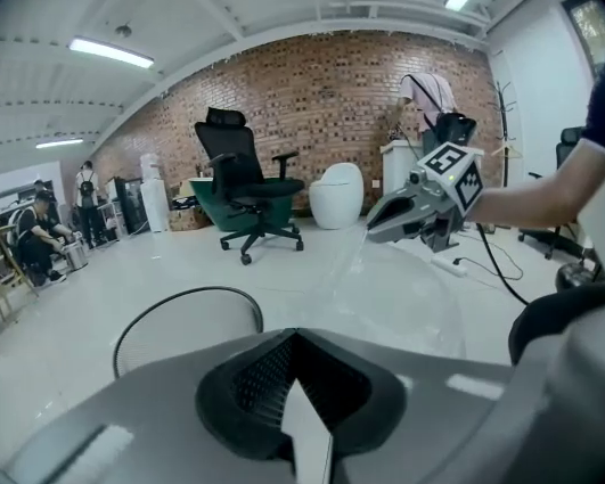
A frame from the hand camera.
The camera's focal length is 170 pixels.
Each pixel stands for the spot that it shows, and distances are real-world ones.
Prompt: distance between the spot at x=276, y=325 and the spot at x=293, y=119? Tell me briefly.
Response: About 2.19 m.

Prompt: distance between the spot at x=328, y=306 and the spot at x=362, y=120? Tell me briefly.
Response: About 2.07 m.

Prompt: distance between the spot at x=170, y=243 and the spot at x=235, y=191? Tell me briefly.
Response: About 1.33 m.

Prompt: Report the depth value at the spot at x=170, y=243. Tell me briefly.
Response: About 1.63 m from the camera.

